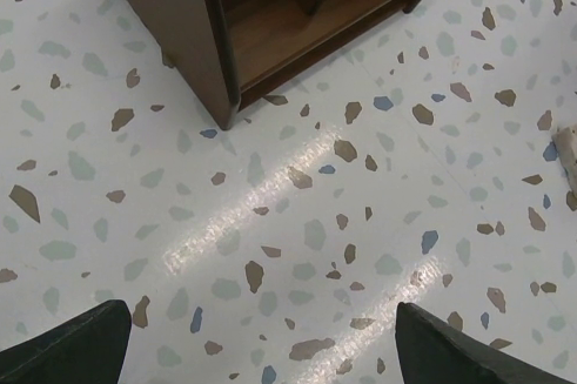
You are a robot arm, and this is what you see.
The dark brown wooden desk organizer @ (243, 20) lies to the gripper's left.
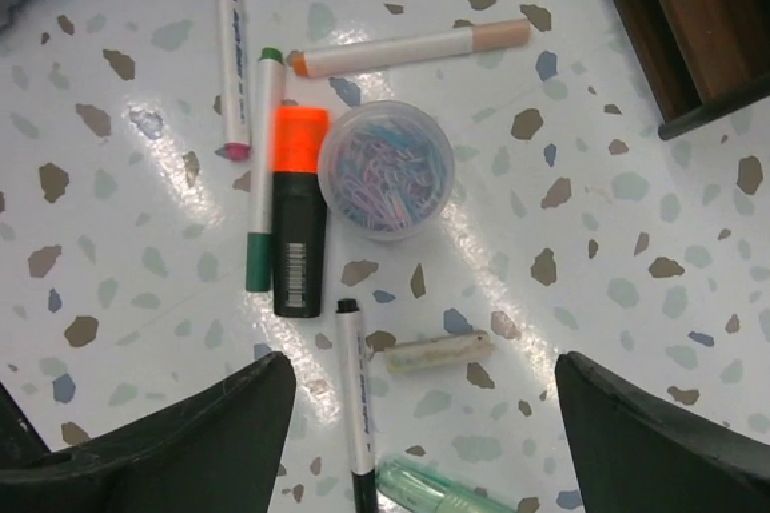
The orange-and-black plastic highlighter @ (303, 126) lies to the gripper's left.
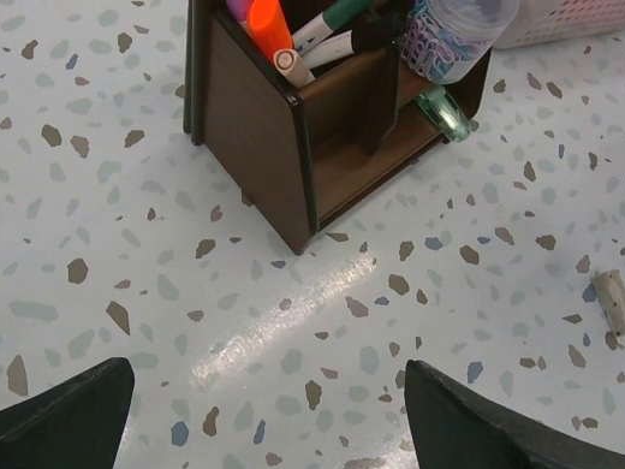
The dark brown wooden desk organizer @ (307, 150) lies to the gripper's right.
